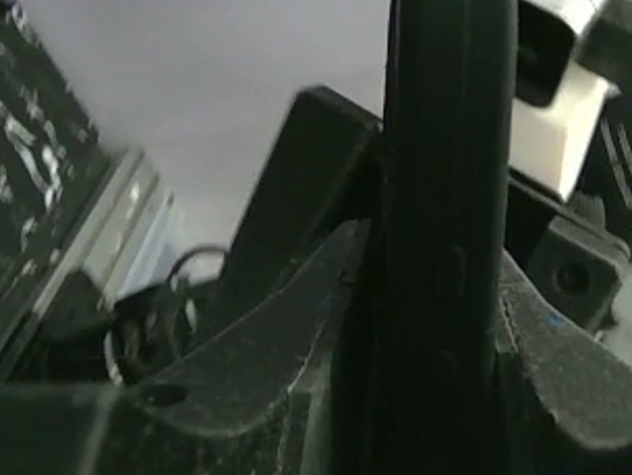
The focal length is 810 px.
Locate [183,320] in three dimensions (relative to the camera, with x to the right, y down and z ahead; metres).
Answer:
(-0.083, 0.052, 0.548)

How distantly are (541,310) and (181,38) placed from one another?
70.2cm

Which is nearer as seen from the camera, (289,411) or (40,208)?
(289,411)

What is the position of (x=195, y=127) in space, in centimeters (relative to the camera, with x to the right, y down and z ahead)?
(-11.7, -11.0, 82.2)

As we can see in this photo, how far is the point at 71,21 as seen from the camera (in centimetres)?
75.1

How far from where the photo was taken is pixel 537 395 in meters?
0.075

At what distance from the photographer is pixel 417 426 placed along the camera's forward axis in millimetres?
92

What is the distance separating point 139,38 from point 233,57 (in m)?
0.086

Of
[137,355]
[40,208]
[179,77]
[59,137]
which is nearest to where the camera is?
[137,355]

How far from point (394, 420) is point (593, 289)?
10.7 cm

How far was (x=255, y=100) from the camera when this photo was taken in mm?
797

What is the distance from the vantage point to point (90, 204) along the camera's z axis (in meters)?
0.746

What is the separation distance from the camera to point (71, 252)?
69.2 centimetres

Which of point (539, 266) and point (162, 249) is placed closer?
point (539, 266)

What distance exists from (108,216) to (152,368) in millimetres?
244

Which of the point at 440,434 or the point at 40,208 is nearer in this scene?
the point at 440,434

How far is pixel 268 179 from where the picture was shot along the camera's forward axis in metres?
0.204

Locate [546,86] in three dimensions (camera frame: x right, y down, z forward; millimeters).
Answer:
(58, -38, 198)

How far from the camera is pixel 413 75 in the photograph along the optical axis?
0.089 meters

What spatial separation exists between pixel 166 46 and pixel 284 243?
605mm

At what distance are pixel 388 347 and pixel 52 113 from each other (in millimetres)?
687

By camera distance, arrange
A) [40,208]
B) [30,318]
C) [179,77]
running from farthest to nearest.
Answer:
[179,77] → [40,208] → [30,318]

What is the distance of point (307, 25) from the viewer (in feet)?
2.432
